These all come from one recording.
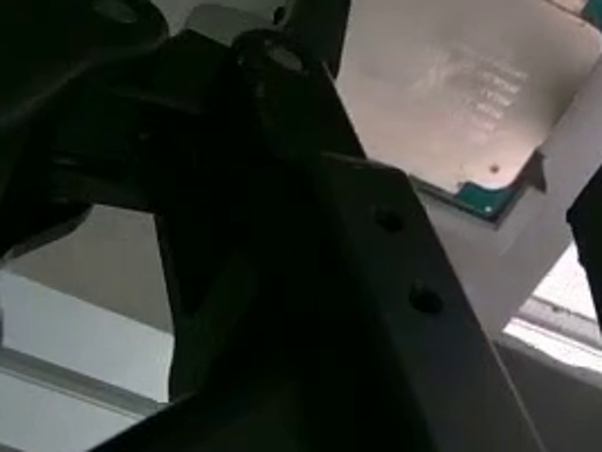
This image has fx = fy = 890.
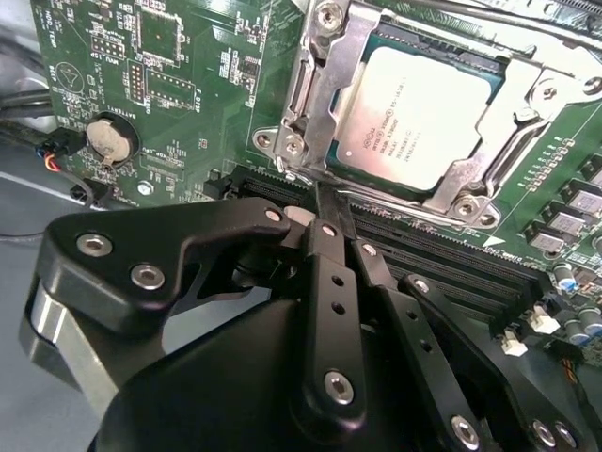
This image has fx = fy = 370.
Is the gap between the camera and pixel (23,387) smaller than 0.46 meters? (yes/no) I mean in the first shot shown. yes
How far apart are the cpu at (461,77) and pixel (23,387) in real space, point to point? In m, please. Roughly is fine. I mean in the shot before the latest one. 0.16 meters
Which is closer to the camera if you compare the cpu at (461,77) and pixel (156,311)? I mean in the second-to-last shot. the cpu at (461,77)
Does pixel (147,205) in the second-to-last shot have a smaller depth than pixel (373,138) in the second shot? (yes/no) yes
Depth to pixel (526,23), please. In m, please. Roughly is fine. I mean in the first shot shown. 0.15 meters
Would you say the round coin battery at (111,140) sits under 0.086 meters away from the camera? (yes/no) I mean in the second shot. no
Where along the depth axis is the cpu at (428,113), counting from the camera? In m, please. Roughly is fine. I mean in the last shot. 0.12 meters
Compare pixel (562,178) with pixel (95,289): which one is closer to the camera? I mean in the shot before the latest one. pixel (562,178)
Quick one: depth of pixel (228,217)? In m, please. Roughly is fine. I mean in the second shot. 0.10 meters
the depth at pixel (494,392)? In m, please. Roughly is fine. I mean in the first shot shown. 0.07 meters
